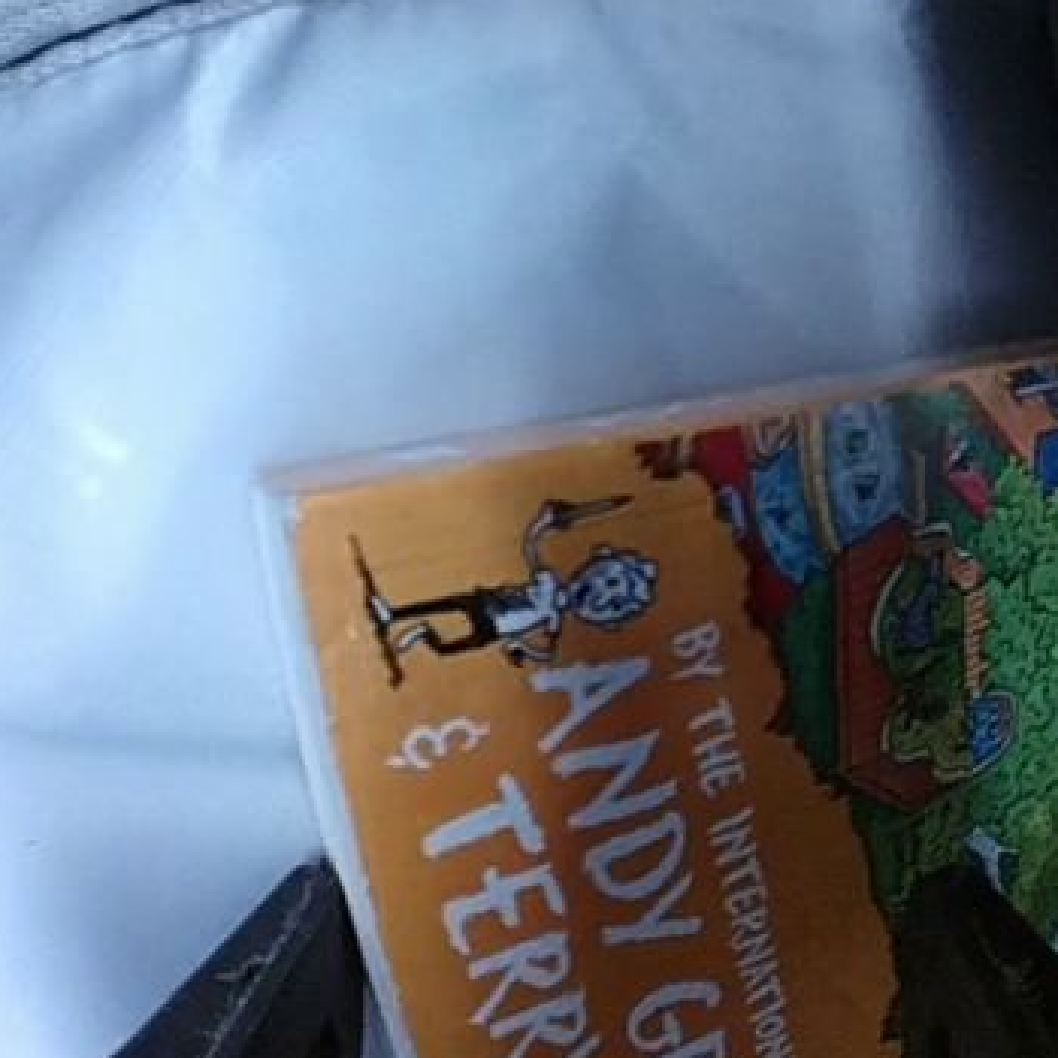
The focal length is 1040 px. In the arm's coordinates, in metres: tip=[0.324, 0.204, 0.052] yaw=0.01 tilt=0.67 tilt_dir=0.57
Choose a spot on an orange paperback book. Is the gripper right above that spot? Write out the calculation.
Orange paperback book: at (675, 687)
Where the gripper would land: (634, 928)
Gap right in the image ≈ 0.002 m
Gap up in the image ≈ 0.028 m
Image right, in the arm's axes = (cos(yaw), sin(yaw)) = (cos(0.01), sin(0.01)) = (1.000, 0.010)
Image up, in the arm's axes = (-sin(yaw), cos(yaw)) = (-0.010, 1.000)
Move = gap right × image right + gap up × image up = 0.002 × (1.000, 0.010) + 0.028 × (-0.010, 1.000) = (0.002, 0.028) m
New position = tip + move = (0.324, 0.204) + (0.002, 0.028) = (0.326, 0.232) m
Distance to move = √(0.002² + 0.028²) = 0.028 m
Lined up (within 0.02 m)? 0.028 ≥ 0.02, so no
